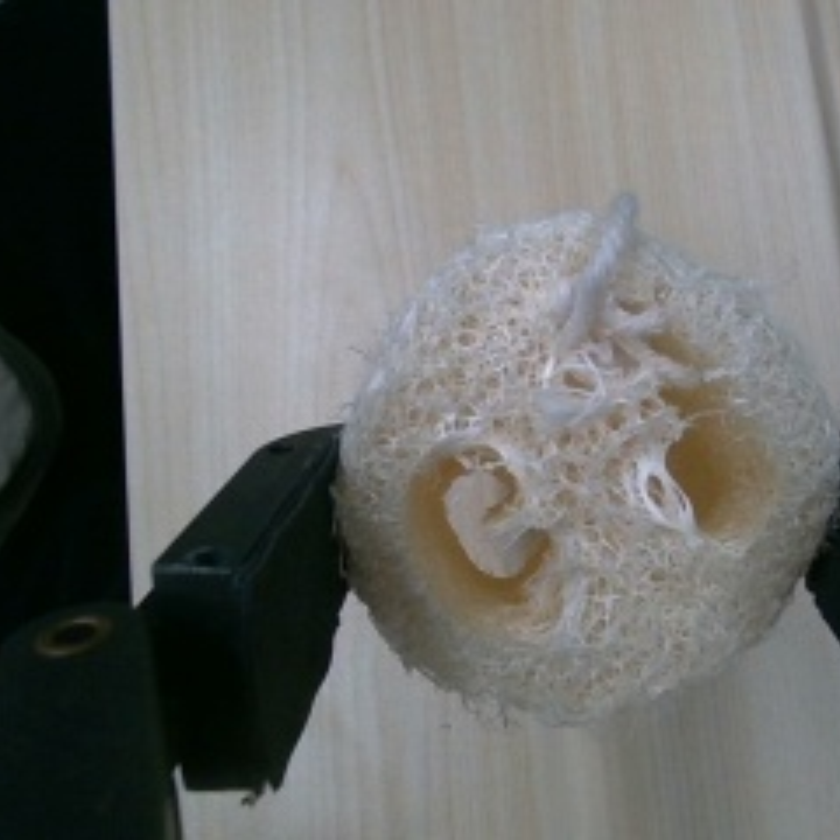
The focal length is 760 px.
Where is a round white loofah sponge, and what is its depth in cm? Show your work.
Pixel: (593, 477)
Edges: (439, 685), (715, 276)
Span in the image = √((715 − 439)² + (685 − 276)²) = 493 px
True span ≈ 5.5 cm
Depth = focal length × true span ÷ span in the image = 760 × 5.5 ÷ 493 = 8.5 cm
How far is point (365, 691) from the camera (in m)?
0.208
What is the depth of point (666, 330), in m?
0.081
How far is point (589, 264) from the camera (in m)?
0.079
